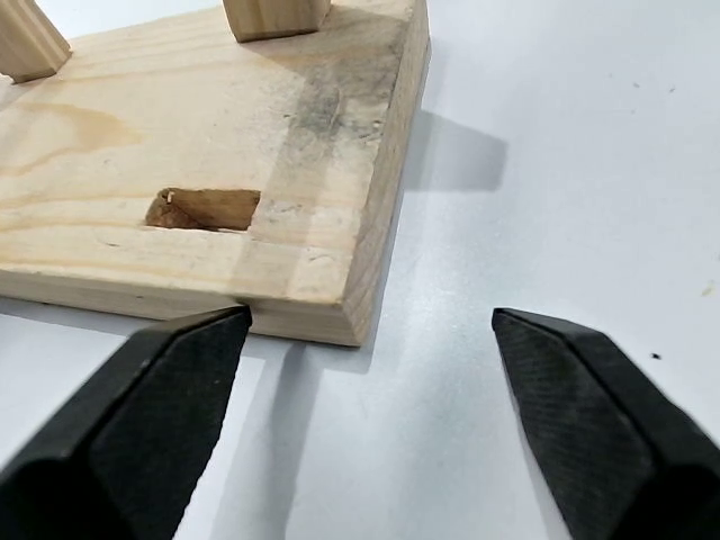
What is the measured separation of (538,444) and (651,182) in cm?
9.0

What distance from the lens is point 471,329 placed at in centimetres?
9.9

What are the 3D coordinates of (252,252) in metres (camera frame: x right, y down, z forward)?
(-0.031, -0.011, 0.091)

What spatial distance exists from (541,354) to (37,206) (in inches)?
6.52

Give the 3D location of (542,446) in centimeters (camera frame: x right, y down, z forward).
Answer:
(3.7, 3.2, 7.3)

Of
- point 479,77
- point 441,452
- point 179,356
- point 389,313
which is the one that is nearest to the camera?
point 179,356

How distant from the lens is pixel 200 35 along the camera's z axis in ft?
0.493

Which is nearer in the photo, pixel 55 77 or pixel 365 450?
pixel 365 450

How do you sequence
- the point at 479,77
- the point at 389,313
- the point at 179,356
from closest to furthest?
1. the point at 179,356
2. the point at 389,313
3. the point at 479,77

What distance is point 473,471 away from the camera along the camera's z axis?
8.3 cm

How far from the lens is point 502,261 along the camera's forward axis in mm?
106

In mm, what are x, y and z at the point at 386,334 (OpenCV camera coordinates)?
(6, 12, 105)

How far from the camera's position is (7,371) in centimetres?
13.1

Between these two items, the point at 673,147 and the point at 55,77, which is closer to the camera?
the point at 673,147

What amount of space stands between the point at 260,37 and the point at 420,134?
2.91 inches

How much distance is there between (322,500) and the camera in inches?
3.49

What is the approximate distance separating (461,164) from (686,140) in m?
0.071

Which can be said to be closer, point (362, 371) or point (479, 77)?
point (362, 371)

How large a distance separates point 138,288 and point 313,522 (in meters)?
0.079

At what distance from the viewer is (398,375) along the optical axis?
3.87 inches

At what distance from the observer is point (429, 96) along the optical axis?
0.146 meters

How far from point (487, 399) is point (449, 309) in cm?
2.7

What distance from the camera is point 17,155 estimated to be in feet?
0.456
